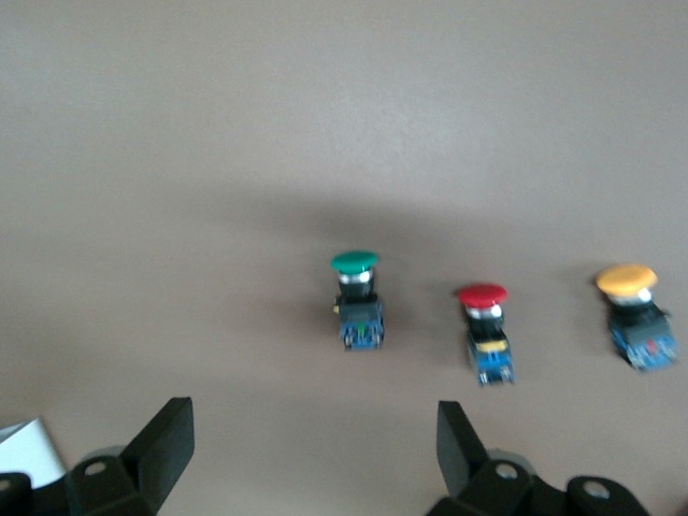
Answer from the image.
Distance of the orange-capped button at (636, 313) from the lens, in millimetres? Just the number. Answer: 326
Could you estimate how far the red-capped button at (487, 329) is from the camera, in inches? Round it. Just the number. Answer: 13
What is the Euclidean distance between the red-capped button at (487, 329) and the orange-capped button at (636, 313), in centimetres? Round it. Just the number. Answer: 12
